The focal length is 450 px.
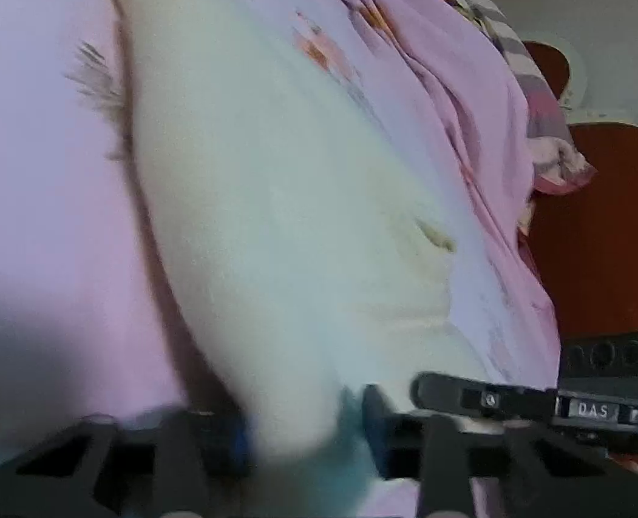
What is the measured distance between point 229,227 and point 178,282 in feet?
0.07

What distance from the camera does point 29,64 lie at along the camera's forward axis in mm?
119

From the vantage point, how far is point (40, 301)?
9.4 centimetres

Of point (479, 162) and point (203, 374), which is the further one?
point (479, 162)

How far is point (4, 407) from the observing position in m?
0.07

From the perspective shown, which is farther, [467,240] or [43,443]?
[467,240]

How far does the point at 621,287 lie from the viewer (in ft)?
3.16

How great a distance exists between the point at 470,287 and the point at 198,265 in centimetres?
41.2

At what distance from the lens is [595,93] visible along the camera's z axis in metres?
1.15

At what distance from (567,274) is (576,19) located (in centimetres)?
94.1

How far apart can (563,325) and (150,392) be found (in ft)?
3.79

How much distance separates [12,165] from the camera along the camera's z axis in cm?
10.2

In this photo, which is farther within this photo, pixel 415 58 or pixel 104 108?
pixel 415 58

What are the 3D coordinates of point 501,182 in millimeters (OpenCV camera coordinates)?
(360, -154, 832)

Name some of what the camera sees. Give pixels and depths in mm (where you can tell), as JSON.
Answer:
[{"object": "red headboard", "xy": [624, 215], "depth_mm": 991}, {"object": "small cream knit garment", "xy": [266, 191]}]

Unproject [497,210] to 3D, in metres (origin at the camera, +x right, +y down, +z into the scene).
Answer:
(0.354, -0.099, 0.846)

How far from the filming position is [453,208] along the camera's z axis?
1.997 feet

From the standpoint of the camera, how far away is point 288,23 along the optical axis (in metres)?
0.39
